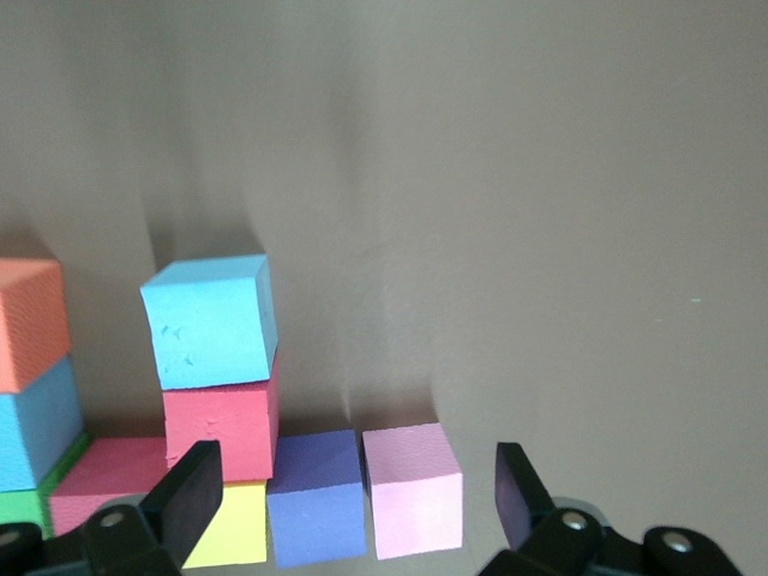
### Figure out if the end effector must move up or down in its own image frame to point at the orange block at (33, 312).
Up.

### Still short of the orange block at (33, 312) after the jaws advance 20cm straight ahead? (Y/N)
N

### how far sideways is the red block at (235, 414) from the tool tip
7.7cm to the left to line up with the red block at (235, 414).

